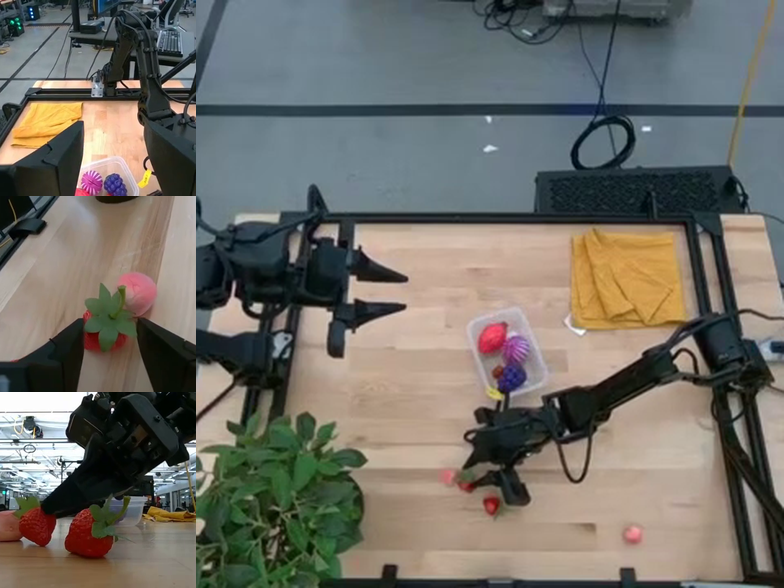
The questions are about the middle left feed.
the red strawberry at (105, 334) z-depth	10 cm.
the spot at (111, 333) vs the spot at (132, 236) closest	The spot at (111, 333).
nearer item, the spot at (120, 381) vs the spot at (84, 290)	The spot at (120, 381).
